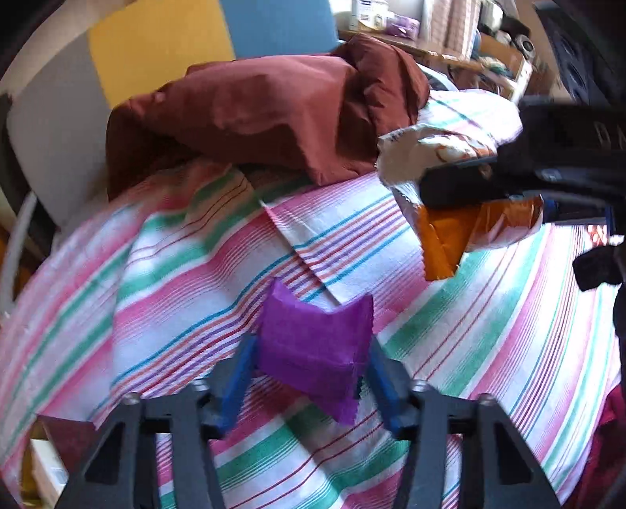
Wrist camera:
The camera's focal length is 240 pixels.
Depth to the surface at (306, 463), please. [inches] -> 3.5
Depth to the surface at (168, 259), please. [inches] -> 6.0
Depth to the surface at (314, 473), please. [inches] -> 3.4
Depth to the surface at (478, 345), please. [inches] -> 4.6
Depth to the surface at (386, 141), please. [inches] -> 4.6
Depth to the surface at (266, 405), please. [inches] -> 4.2
